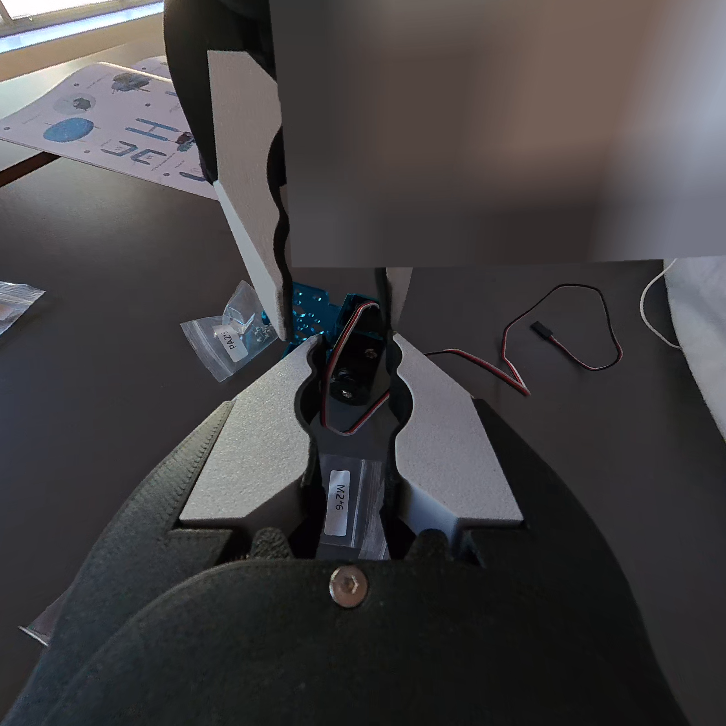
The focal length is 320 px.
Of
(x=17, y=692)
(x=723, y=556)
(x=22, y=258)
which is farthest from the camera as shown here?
(x=22, y=258)

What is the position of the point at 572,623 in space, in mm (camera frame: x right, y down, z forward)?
(32, 40, 49)

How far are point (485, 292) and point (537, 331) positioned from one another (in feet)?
0.164

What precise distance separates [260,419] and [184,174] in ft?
1.043

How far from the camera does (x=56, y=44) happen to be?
2.375 metres

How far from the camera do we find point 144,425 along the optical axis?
0.164 meters

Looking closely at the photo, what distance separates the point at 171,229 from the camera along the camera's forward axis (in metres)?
0.253

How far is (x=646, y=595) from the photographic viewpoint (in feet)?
0.488

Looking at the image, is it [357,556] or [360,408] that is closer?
[357,556]

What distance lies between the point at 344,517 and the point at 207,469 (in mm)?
95

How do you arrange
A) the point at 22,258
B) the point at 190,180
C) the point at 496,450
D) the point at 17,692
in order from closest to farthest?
1. the point at 496,450
2. the point at 17,692
3. the point at 22,258
4. the point at 190,180

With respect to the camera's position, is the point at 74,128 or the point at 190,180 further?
the point at 74,128

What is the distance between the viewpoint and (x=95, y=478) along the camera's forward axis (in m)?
0.148

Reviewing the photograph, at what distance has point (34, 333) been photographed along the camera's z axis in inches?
7.36

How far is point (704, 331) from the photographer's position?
0.726 feet

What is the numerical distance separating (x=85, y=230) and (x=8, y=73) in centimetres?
352.8

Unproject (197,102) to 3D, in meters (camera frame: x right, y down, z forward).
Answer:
(-0.058, -0.090, 0.110)

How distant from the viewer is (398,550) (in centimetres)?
14.5

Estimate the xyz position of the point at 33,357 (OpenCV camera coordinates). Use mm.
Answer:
(-188, -3, 178)

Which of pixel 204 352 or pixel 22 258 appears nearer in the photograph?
pixel 204 352

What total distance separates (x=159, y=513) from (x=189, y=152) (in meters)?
0.376

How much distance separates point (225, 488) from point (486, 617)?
0.178 feet

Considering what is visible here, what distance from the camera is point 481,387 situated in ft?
0.668
